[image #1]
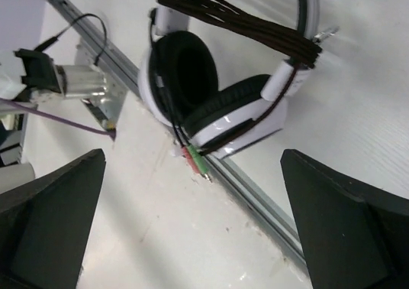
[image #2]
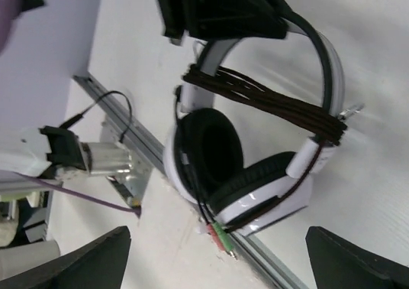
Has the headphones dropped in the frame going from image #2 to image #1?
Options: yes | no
no
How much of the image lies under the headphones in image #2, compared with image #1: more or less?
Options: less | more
less
